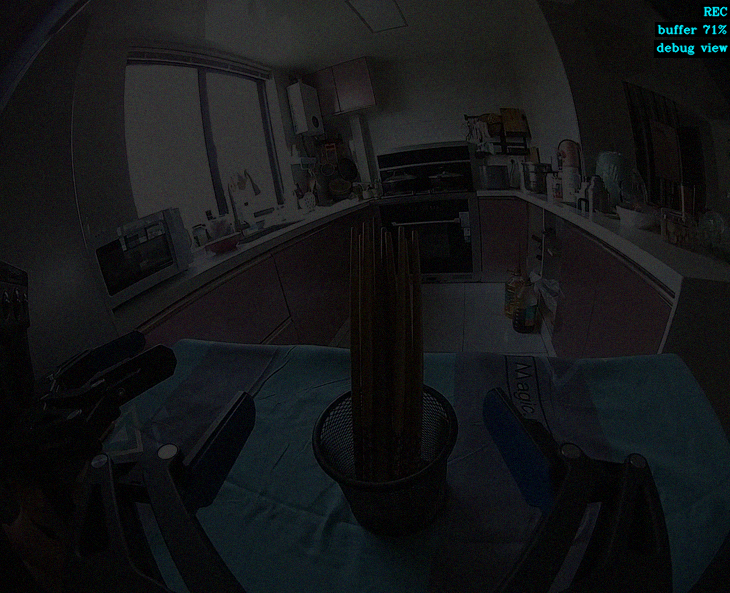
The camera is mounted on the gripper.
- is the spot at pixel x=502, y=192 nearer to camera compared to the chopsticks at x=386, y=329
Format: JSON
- {"estimate": false}
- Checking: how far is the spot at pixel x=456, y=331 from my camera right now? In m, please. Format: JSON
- {"estimate_m": 1.69}
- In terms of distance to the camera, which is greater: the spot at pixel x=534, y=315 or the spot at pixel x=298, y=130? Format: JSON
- {"estimate": "spot at pixel x=298, y=130"}
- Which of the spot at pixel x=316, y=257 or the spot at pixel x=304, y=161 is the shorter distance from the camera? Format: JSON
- {"estimate": "spot at pixel x=316, y=257"}
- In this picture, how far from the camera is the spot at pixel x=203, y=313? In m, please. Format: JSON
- {"estimate_m": 0.78}
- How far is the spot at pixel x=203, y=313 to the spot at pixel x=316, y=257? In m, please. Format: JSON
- {"estimate_m": 0.81}
